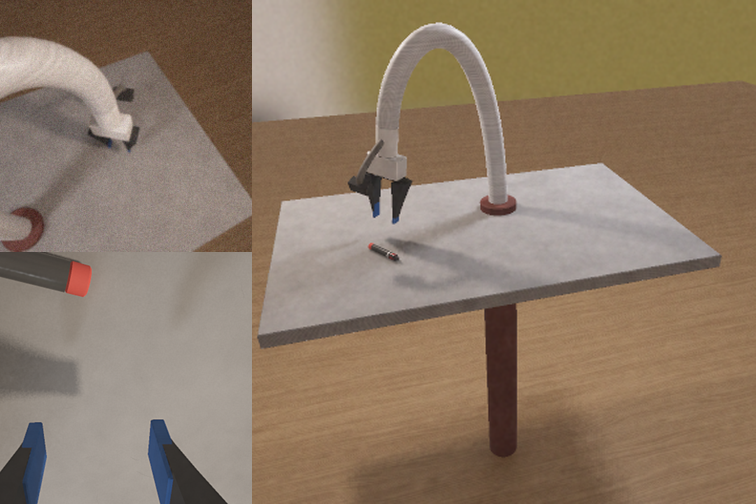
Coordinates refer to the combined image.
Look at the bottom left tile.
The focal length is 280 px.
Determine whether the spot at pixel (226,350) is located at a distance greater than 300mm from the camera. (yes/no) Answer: no
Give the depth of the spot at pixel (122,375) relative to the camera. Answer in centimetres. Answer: 16.0
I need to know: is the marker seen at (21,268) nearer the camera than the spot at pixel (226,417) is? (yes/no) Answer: yes
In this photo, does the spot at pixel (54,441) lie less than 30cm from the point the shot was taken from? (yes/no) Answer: yes
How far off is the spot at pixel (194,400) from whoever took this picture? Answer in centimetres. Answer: 17.9
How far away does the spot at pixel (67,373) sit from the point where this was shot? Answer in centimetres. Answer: 15.2
